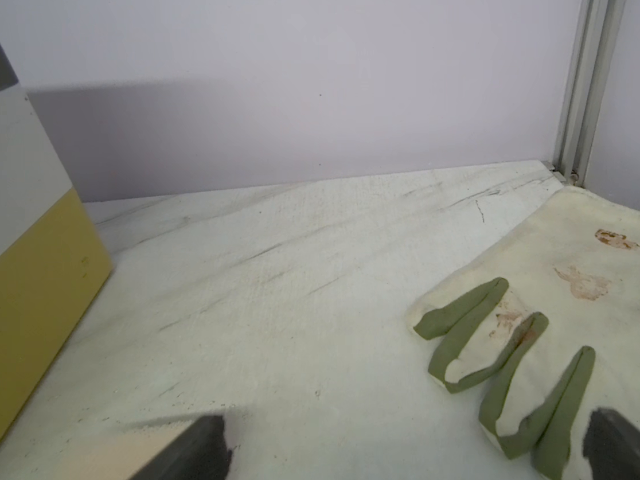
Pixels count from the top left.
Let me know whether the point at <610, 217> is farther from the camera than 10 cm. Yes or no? yes
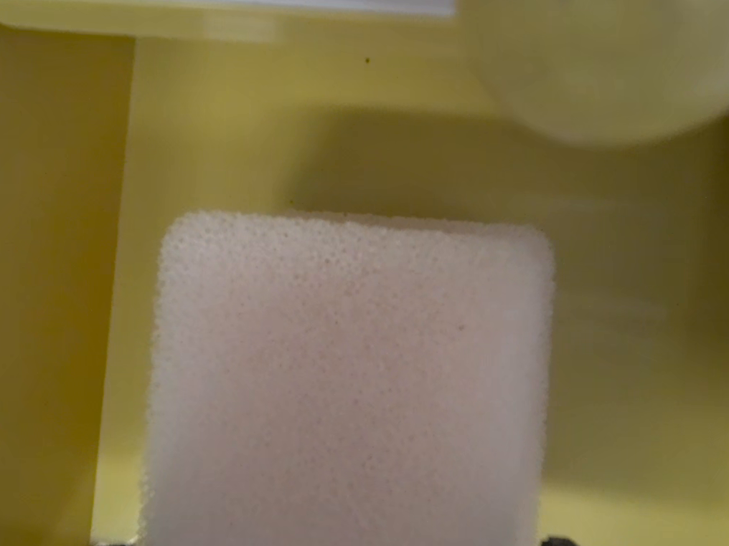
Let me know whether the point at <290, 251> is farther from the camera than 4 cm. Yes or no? yes
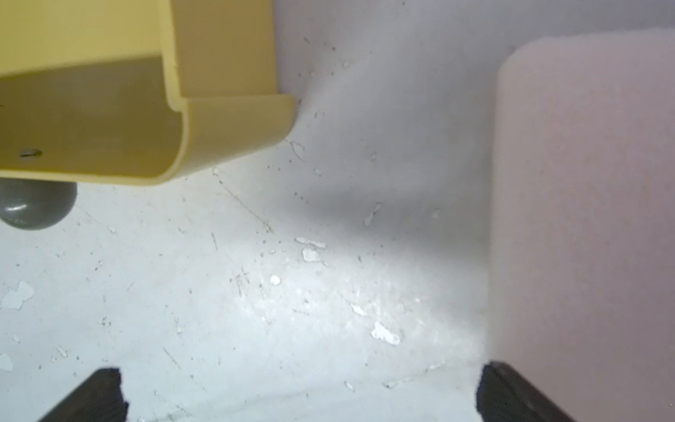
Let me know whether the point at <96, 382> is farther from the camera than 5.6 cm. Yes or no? yes
